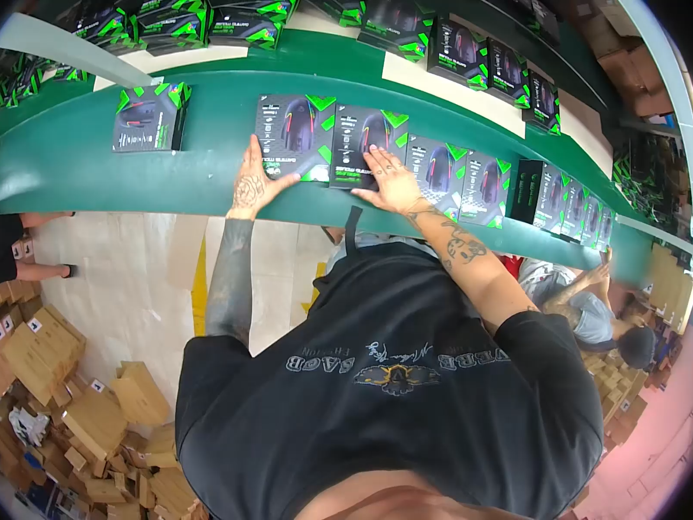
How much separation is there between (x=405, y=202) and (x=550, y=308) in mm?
796

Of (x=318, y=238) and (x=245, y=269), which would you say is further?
(x=318, y=238)

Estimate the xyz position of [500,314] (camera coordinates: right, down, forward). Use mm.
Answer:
(204, 70, 304)

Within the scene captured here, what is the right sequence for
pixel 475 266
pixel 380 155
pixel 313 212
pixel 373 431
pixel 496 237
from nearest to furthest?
pixel 373 431 < pixel 475 266 < pixel 380 155 < pixel 313 212 < pixel 496 237

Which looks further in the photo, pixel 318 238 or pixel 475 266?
pixel 318 238

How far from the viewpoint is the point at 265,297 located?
140.0 centimetres

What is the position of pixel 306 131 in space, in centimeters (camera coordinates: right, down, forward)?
(-7.6, -25.5, 48.0)

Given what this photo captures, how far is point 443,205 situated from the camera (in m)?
0.579

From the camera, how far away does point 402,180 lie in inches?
18.98

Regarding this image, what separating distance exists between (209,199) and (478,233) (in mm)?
691

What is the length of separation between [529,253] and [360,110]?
0.720 metres

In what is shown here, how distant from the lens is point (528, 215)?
0.586m

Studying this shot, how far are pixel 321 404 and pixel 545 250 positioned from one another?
3.067ft

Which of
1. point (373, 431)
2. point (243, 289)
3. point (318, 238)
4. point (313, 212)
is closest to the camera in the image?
point (373, 431)

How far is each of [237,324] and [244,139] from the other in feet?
1.260

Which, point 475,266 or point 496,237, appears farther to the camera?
point 496,237

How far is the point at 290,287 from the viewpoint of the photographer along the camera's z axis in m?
1.349

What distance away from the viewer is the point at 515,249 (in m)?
0.736

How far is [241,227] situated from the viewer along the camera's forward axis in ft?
1.419

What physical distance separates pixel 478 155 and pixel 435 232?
295mm

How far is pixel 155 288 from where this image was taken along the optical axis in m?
1.228

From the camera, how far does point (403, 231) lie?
0.709 meters

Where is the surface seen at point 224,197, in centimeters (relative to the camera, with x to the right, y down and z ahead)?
(-27.1, -14.2, 53.9)
